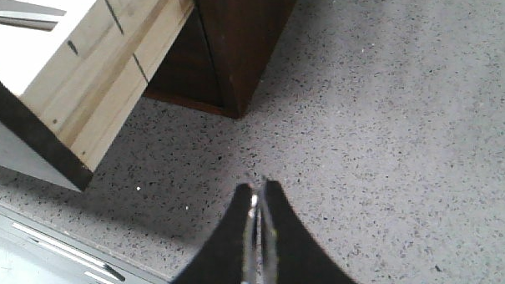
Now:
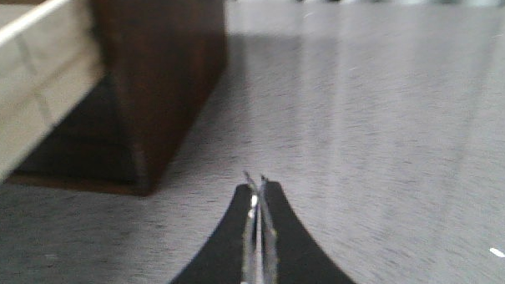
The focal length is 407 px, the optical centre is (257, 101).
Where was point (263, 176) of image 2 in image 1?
[359, 106]
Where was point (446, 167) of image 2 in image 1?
out of view
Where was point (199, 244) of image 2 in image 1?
[291, 178]
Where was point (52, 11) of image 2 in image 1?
out of view
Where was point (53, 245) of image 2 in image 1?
[155, 163]
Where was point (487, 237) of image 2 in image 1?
out of view
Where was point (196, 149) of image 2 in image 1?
[286, 65]
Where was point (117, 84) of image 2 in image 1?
[208, 18]
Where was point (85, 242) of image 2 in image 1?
[184, 163]
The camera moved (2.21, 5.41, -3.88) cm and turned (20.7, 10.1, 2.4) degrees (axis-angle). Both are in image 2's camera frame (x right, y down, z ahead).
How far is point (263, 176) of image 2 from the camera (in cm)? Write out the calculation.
Match in image 1: (359, 106)
Lens distortion: small
Corrected for the turn = (359, 106) rotated by (-20.7, -10.1, -2.4) degrees = (292, 255)
Disparity in y = 255 − 176 = 79 px
Pixels from centre = 255 − 101 = 154 px
Depth = (focal length × move down − pixels from centre × move ahead) / disparity = (407 × 5.41 − 154 × (-3.88)) / 79 = (2201.87 − (-597.52)) / 79 = 2799.39 / 79 = 35.4 cm
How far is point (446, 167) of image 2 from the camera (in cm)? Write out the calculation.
Match in image 1: out of view, so can't triangulate
Depth by eye ≈ 35.0 cm
